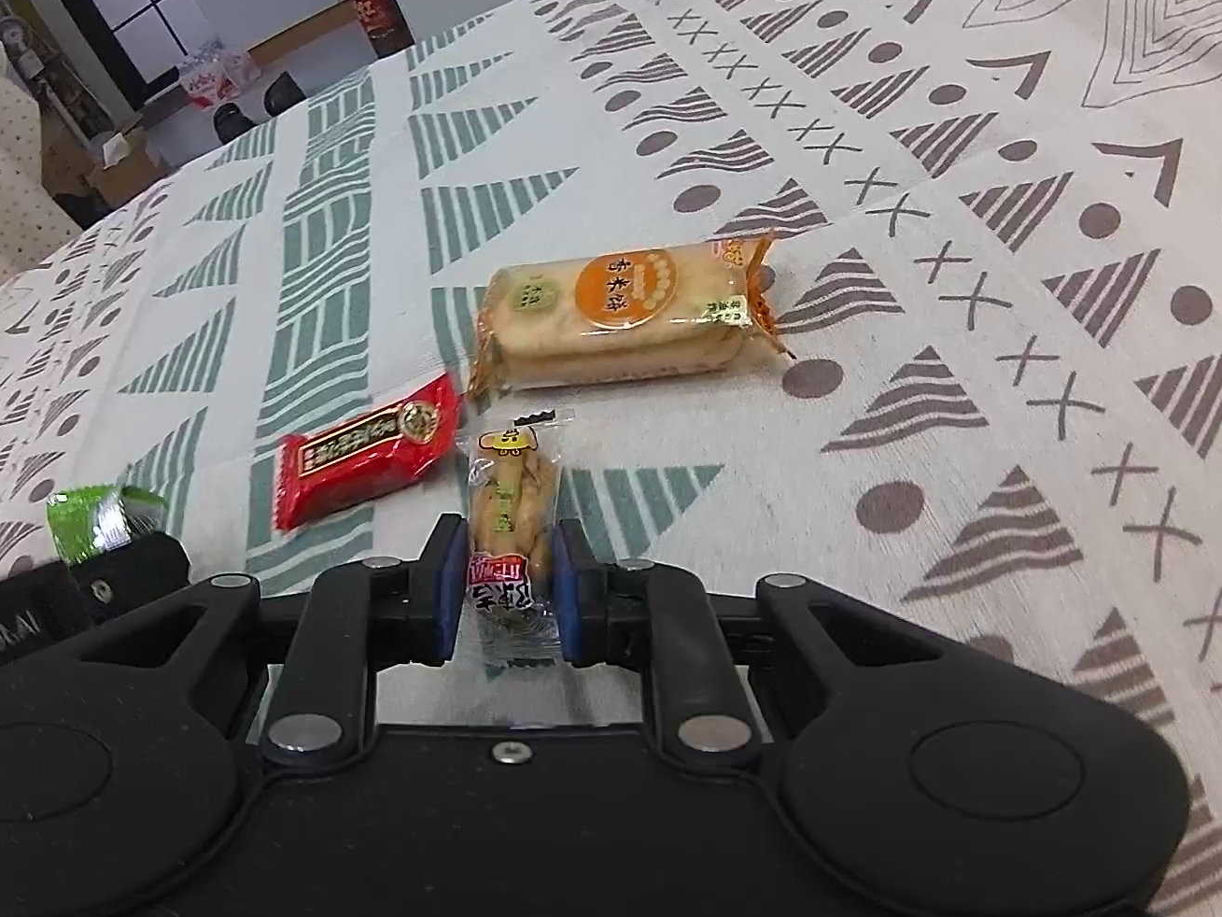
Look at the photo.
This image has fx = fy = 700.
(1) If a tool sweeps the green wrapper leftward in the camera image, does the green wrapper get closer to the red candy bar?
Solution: no
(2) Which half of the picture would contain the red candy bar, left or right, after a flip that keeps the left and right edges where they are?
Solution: left
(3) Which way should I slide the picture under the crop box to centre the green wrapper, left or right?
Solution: right
